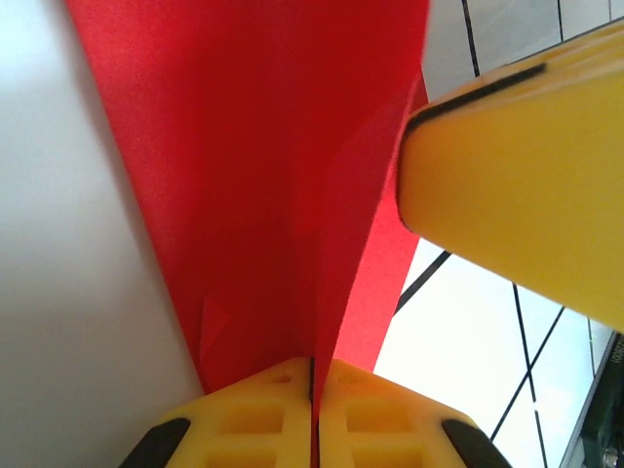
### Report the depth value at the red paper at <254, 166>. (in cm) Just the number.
8.3

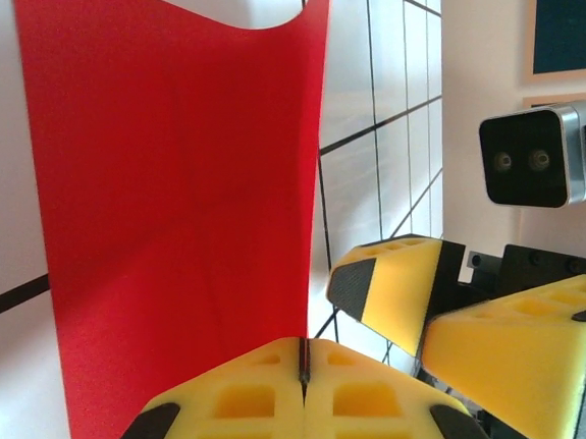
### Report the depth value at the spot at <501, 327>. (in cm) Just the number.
10.2

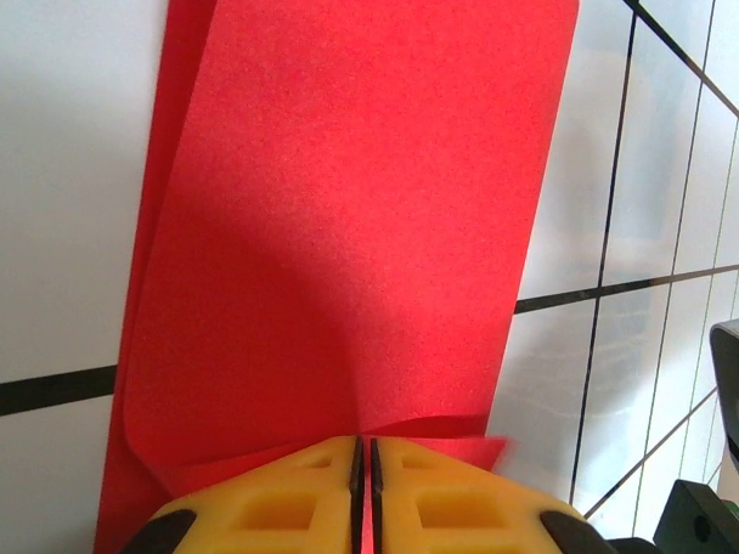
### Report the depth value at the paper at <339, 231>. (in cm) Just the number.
8.4

